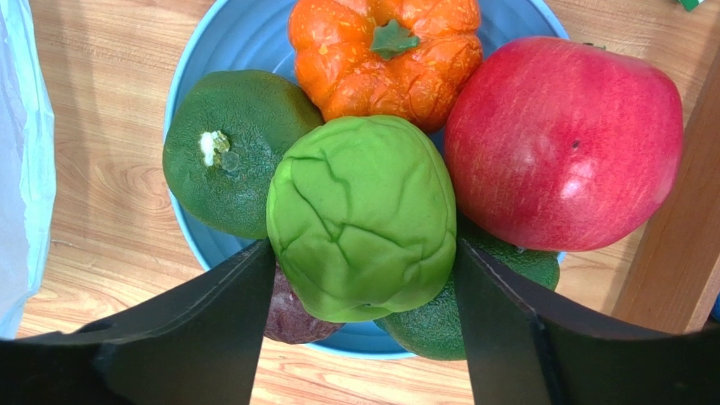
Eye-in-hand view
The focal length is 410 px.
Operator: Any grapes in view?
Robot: No
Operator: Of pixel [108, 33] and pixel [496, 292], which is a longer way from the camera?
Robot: Pixel [108, 33]
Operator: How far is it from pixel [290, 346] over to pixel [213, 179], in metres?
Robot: 0.130 m
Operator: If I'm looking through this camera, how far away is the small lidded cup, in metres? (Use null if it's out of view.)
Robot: null
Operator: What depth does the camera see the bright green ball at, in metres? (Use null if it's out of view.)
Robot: 0.117 m
